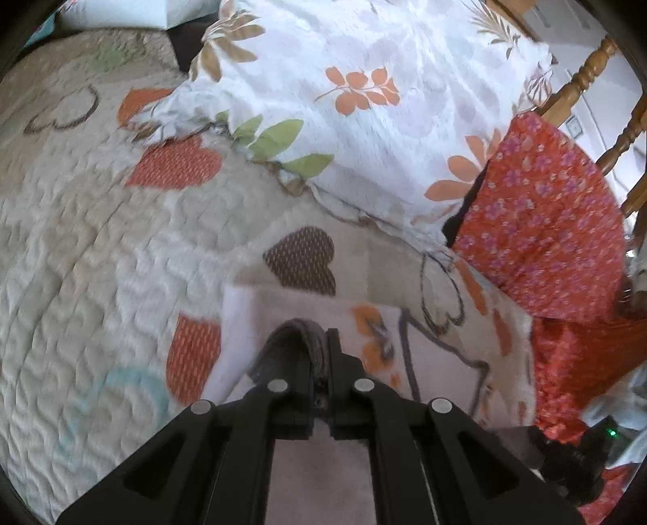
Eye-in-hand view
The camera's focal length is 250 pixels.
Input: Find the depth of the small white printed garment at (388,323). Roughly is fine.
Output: 228 mm
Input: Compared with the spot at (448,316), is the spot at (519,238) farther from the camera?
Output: yes
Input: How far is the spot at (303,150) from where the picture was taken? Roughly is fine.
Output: 230 mm
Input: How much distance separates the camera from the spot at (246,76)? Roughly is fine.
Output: 194 mm
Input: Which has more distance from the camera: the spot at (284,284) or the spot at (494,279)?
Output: the spot at (494,279)
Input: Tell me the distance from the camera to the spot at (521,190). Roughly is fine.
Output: 306 mm
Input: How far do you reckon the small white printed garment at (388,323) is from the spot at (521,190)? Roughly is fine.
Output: 344 mm
